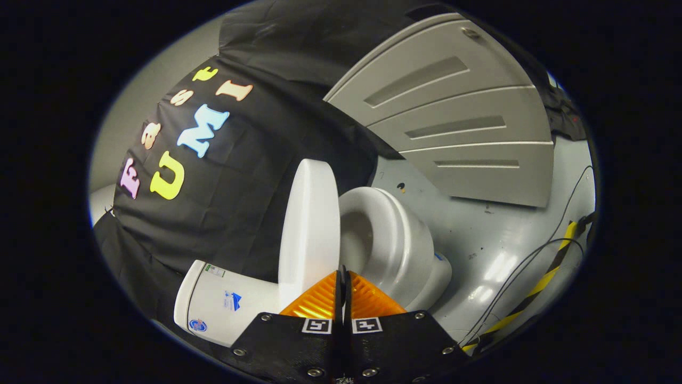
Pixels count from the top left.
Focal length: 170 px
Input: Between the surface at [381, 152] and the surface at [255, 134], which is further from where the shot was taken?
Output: The surface at [381, 152]
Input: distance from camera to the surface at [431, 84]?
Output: 167 mm
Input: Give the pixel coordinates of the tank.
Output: [221, 304]
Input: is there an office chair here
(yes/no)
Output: No
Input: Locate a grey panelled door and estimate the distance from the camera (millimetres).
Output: [453, 122], 222 mm
